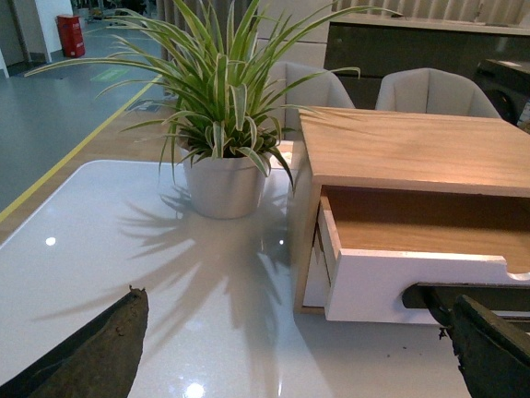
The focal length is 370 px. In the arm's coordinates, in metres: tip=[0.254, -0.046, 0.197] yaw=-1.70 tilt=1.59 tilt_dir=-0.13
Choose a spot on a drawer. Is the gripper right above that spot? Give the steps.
Drawer: at (375, 283)
Spot straight below the gripper: below the image
Offset right in the image ≈ 0.094 m
Offset up in the image ≈ 0.172 m
Image right, in the arm's axes = (cos(yaw), sin(yaw)) = (cos(-1.70), sin(-1.70)) = (-0.129, -0.992)
Image up, in the arm's axes = (-sin(yaw), cos(yaw)) = (0.992, -0.129)
Move = offset right · image right + offset up · image up = 0.094 · (-0.129, -0.992) + 0.172 · (0.992, -0.129) = (0.158, -0.115) m
Goal = tip + move = (0.254, -0.046) + (0.158, -0.115) = (0.412, -0.161) m
Distance to move = √(0.158² + (-0.115)²) = 0.195 m
Lined up (within 0.02 m)? 0.195 ≥ 0.02, so no
